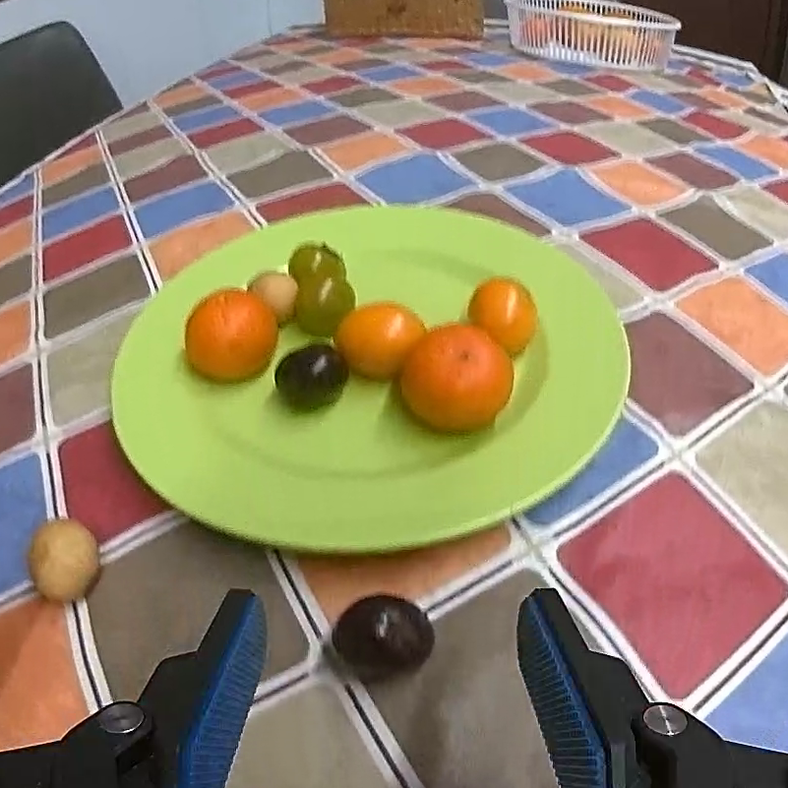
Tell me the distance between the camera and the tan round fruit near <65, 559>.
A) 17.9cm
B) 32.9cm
A
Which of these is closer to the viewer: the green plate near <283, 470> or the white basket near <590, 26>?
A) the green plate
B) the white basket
A
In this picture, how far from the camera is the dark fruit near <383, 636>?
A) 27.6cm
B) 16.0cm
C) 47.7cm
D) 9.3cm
B
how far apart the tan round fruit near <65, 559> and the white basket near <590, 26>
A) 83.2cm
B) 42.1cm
A
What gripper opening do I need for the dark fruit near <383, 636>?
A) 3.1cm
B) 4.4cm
A
